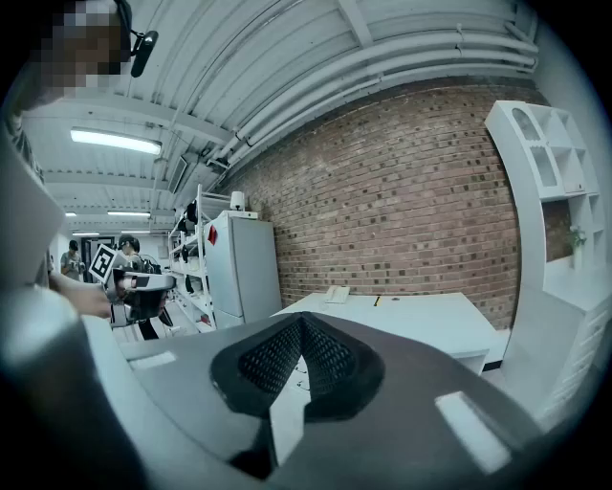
point (388, 233) vs point (287, 138), which is further away
(A) point (388, 233)
(B) point (287, 138)
Answer: B
What's the camera's distance to point (240, 120)?
(A) 823 mm
(B) 1459 mm
(C) 2589 mm
(D) 4591 mm
Answer: B
Check which of point (407, 327) and point (335, 294) is farther from the camera.
(A) point (335, 294)
(B) point (407, 327)
Answer: A
Tell me how far into the scene point (350, 285) sits, measured from the camera.
(A) 2013 mm
(B) 1167 mm
Answer: B
Let me know the depth of point (337, 178).
(A) 800 mm
(B) 1191 mm
(C) 361 mm
(D) 537 mm
Answer: B
Distance, point (287, 138) to point (335, 294)?
(A) 1754 mm
(B) 1065 mm
Answer: A
How far do you reckon point (407, 327) is from point (337, 178)?
(A) 2086 mm
(B) 1188 mm
Answer: B
Tell me the distance between point (388, 233) and point (350, 285).
(A) 230 mm
(B) 346 mm
(C) 520 mm
(D) 153 mm
Answer: C
